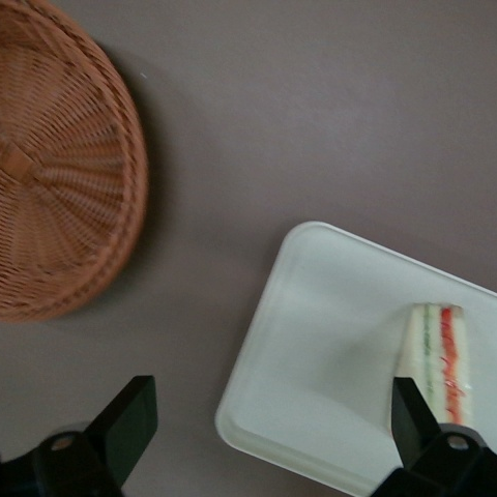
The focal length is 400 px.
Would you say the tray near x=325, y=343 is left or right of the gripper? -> I'd say right.
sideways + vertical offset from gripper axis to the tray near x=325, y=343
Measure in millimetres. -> To center the tray near x=325, y=343 on the tool axis, the gripper moves 32 mm right and 81 mm down.
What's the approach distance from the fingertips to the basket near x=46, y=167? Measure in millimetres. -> It's 245 mm.
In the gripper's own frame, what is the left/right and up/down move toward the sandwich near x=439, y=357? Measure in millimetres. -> The gripper should go 134 mm right and 76 mm down.
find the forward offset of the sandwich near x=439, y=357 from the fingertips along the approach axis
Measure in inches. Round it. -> That'd be 8 in.
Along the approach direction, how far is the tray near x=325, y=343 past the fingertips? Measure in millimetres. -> The tray near x=325, y=343 is 241 mm ahead.
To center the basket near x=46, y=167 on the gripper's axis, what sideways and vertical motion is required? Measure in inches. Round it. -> In the tool frame, pointing the fingers straight at the basket near x=46, y=167 calls for a shift of 9 in left and 4 in up.
